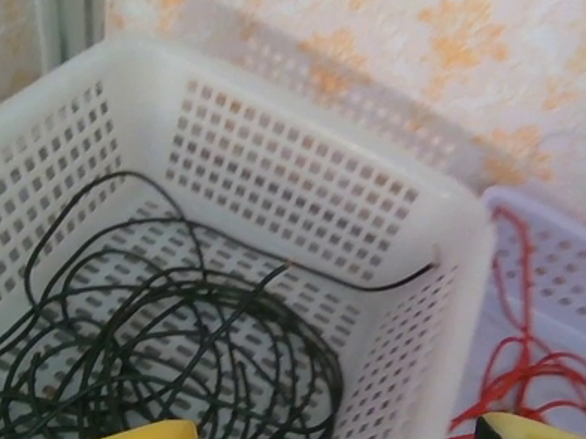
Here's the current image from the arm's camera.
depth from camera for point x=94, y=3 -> Depth: 0.485 m.
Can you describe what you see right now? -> I see a white perforated plastic basket holding coiled black cable, next to a pale lavender basket with red cable, against a wall with an orange floral pattern.
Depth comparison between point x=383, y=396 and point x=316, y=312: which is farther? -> Point x=316, y=312 is further away.
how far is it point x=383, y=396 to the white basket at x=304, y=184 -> approx 0.149 m
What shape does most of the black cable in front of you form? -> Loose, tangled loops
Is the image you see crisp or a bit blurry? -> A bit blurry
